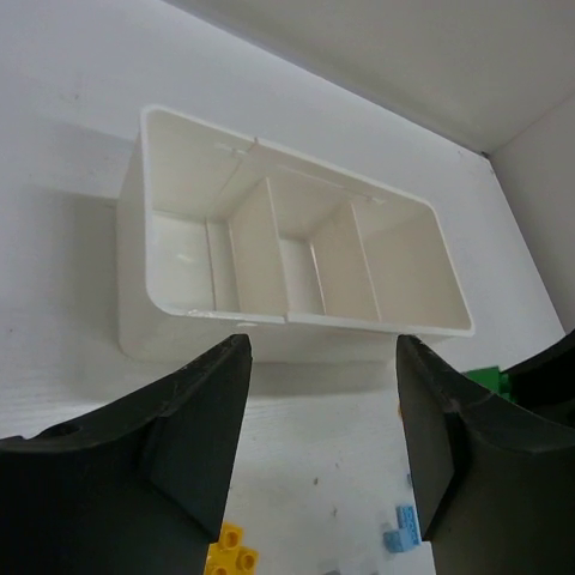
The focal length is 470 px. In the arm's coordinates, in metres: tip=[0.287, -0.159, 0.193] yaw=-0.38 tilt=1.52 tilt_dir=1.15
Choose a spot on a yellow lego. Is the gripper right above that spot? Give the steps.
Yellow lego: pixel (229, 557)
Going straight down, the gripper lands at: (137, 473)
Error right in the image ≈ 0.049 m
Error up in the image ≈ -0.044 m
Image right, in the arm's axes = (cos(yaw), sin(yaw)) = (cos(-0.38), sin(-0.38)) = (0.929, -0.371)
Image up, in the arm's axes = (-sin(yaw), cos(yaw)) = (0.371, 0.929)
Move = error right × image right + error up × image up = 0.049 × (0.929, -0.371) + (-0.044) × (0.371, 0.929) = (0.029, -0.059) m
New position = tip + move = (0.287, -0.159) + (0.029, -0.059) = (0.316, -0.218) m
Length of the move = √(0.029² + (-0.059)²) = 0.066 m
Lined up (within 0.02 m)? 0.066 ≥ 0.02, so no
